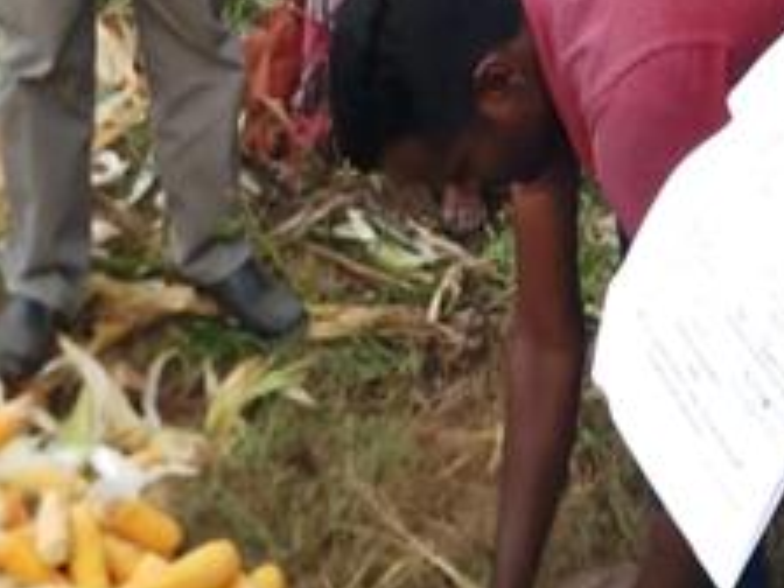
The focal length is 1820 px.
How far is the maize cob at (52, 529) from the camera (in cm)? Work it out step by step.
Opposite edges: (47, 490), (54, 569)
Actual span ≈ 11.2 cm
Apparent span = √((54 − 47)² + (569 − 490)²) = 79 px
Distance = focal length × actual span / apparent span = 1820 × 11.2 / 79 = 258.0 cm
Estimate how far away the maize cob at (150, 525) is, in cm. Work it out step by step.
Opposite edges: (108, 507), (183, 544)
Actual span ≈ 12.2 cm
Apparent span = √((183 − 108)² + (544 − 507)²) = 84 px
Distance = focal length × actual span / apparent span = 1820 × 12.2 / 84 = 264.3 cm
